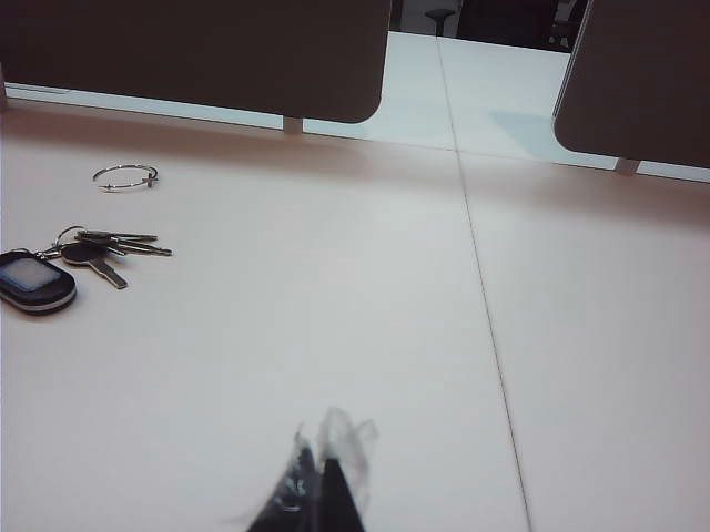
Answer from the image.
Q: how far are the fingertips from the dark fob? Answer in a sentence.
That's about 12.0 inches.

